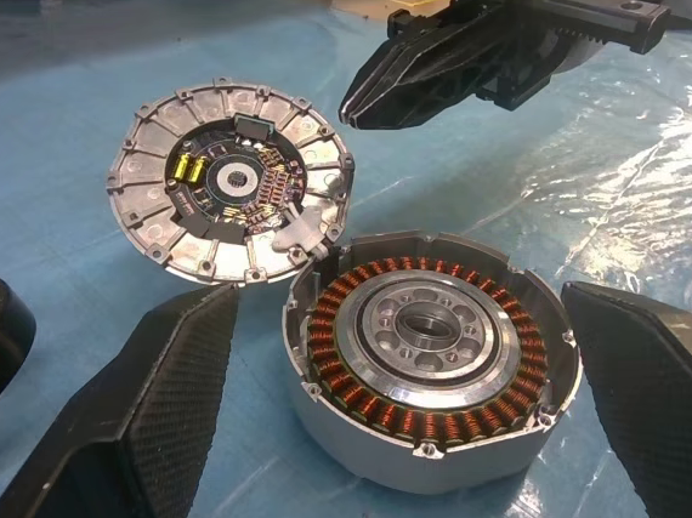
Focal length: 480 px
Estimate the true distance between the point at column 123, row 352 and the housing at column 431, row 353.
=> roughly 9.9 cm
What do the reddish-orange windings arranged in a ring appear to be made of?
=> They appear to be made of copper wire.
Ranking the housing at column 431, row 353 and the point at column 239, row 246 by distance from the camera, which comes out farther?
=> the point at column 239, row 246
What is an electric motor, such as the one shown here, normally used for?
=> Producing rotary motion
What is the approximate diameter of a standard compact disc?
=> About 12 centimetres
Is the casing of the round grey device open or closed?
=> Open
